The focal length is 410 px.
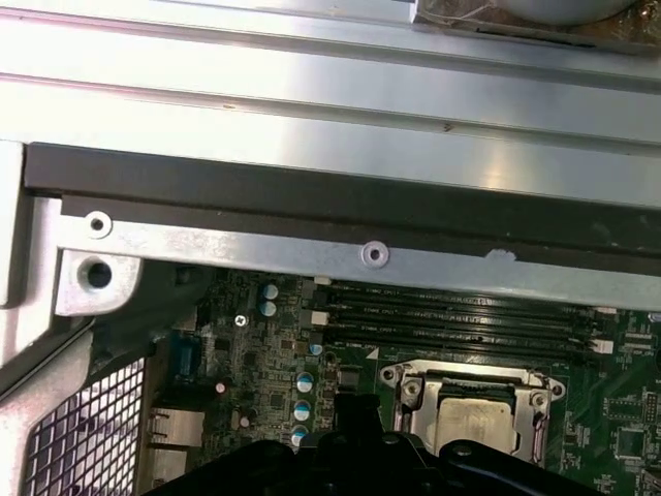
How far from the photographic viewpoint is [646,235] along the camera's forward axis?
74 mm

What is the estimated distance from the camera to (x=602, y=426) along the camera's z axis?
0.224 m

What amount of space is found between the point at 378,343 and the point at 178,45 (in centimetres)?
21.0

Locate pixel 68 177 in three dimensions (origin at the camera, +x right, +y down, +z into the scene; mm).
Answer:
(-46, -13, 72)

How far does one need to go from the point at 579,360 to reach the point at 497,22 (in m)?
0.199

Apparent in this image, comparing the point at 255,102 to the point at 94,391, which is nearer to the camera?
the point at 94,391

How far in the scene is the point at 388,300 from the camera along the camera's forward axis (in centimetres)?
22.0

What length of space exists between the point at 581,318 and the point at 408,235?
0.192m

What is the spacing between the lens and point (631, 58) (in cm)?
25.2

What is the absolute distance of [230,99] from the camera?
246 mm

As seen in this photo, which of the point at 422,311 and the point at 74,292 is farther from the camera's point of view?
the point at 422,311

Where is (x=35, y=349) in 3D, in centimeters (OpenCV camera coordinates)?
(-5.7, 1.9, 7.9)

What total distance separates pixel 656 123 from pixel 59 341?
0.324 meters

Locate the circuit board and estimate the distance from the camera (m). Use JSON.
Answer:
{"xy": [620, 398], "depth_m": 0.225}

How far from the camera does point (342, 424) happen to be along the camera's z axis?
0.125 m

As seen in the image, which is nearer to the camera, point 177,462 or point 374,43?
point 177,462

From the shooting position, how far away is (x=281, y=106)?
248mm

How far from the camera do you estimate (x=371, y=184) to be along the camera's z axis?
0.073 metres
